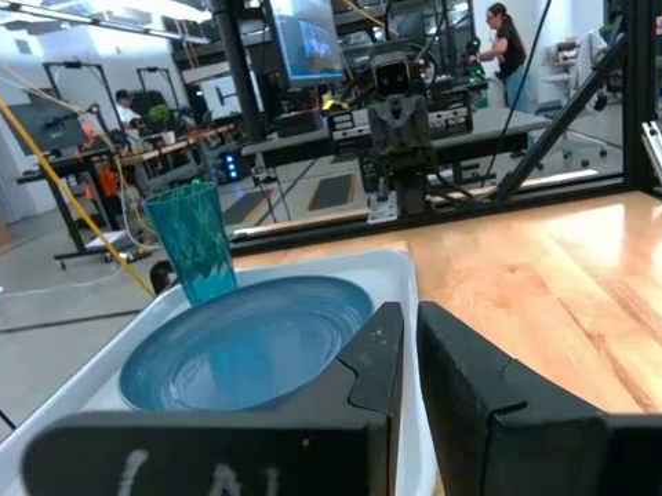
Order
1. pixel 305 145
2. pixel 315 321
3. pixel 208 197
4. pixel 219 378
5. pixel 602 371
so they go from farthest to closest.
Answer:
pixel 305 145 > pixel 208 197 > pixel 315 321 > pixel 219 378 > pixel 602 371

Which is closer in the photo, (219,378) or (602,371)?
(602,371)

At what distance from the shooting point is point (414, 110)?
53.6 centimetres

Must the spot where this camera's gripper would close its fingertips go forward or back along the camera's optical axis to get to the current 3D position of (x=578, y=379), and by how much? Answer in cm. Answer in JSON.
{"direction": "forward", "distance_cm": 21.6}

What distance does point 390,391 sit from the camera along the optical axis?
0.210ft

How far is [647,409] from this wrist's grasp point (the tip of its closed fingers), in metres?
0.274

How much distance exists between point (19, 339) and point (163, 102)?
112.24 inches

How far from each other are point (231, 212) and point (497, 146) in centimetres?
322.9

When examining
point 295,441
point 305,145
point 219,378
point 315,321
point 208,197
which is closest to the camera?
point 295,441

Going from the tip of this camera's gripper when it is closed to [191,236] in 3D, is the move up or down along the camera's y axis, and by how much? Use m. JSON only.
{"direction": "up", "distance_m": 0.034}

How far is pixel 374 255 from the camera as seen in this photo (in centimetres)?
61.8

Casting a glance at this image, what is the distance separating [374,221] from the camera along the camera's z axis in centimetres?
76.1

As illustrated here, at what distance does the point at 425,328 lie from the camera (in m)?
0.090

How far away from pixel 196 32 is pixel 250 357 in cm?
546.1

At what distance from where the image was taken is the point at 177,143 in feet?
15.505

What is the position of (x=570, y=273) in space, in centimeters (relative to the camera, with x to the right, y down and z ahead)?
(27.0, 2.9, 48.2)

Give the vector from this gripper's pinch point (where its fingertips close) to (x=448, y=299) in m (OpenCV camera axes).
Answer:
(0.113, 0.038, 0.381)

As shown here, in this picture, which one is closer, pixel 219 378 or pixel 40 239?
pixel 219 378

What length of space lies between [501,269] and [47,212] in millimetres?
6437

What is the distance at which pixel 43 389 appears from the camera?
2.313m

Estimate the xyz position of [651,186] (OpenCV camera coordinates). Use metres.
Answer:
(0.505, -0.097, 0.660)

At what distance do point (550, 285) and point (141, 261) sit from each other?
4.128 m

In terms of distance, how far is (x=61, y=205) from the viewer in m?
4.577

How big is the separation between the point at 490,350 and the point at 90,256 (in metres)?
5.132

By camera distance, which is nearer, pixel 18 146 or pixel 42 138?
pixel 42 138

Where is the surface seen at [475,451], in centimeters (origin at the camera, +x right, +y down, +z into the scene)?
(2.1, 3.0, 6.3)

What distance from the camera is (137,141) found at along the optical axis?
14.931 ft
